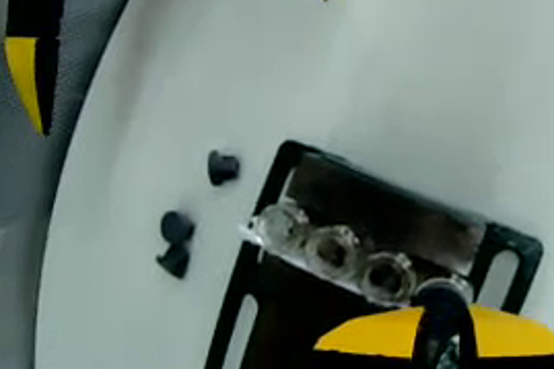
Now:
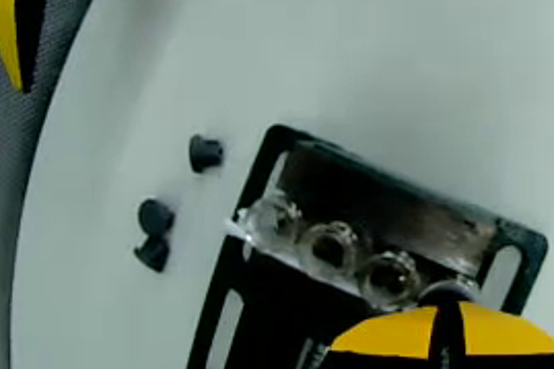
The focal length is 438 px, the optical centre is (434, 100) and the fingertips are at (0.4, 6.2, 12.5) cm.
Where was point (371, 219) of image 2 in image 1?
[372, 223]
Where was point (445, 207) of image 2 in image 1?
[440, 212]
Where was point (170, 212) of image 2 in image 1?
[191, 223]
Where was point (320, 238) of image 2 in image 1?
[324, 240]
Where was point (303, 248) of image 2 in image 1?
[309, 250]
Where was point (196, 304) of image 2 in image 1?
[214, 307]
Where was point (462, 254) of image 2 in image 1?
[455, 255]
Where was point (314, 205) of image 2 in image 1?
[321, 212]
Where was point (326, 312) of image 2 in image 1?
[335, 312]
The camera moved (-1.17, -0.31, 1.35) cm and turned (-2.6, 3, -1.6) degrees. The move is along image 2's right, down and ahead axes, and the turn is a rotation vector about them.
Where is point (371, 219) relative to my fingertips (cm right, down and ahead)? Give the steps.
In image 1: (372, 223)
Lens distortion: small
With the camera's turn undone = (372, 223) rotated by (2.6, -3, 1.6) degrees = (346, 201)
Disparity in x = 346 - 371 = -25 px
Pixels from centre = 346 - 434 = -88 px
Depth = (focal length * move right - pixels from centre * move ahead) / disparity = (438 * (-1.17) - (-88) * 1.35) / (-25) = (-512.46 - (-118.8)) / (-25) = -393.66 / (-25) = 15.7 cm
Right of the camera = (x - centre x) * depth / focal length = (371 - 434) * 15.7 / 438 = -2.3 cm
Down from the camera = (y - centre y) * depth / focal length = (219 - 100) * 15.7 / 438 = 4.3 cm
Offset = (right, down, depth) - fingertips = (-2.3, 4.3, 15.7) - (0.4, 6.2, 12.5) = (-2.7, -1.9, 3.2) cm
Between the fingers? no
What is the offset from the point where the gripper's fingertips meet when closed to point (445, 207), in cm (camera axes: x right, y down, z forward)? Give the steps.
In image 1: (440, 212)
Lens distortion: small
With the camera's turn undone = (440, 212) rotated by (2.6, -3, 1.6) degrees = (414, 191)
Disparity in x = 414 - 445 = -31 px
Pixels from centre = 414 - 434 = -20 px
Depth = (focal length * move right - pixels from centre * move ahead) / disparity = (438 * (-1.17) - (-20) * 1.35) / (-31) = (-512.46 - (-27)) / (-31) = -485.46 / (-31) = 15.7 cm
Right of the camera = (x - centre x) * depth / focal length = (445 - 434) * 15.7 / 438 = 0.4 cm
Down from the camera = (y - centre y) * depth / focal length = (207 - 100) * 15.7 / 438 = 3.8 cm
Offset = (right, down, depth) - fingertips = (0.4, 3.8, 15.7) - (0.4, 6.2, 12.5) = (0.0, -2.4, 3.2) cm
Between the fingers? no
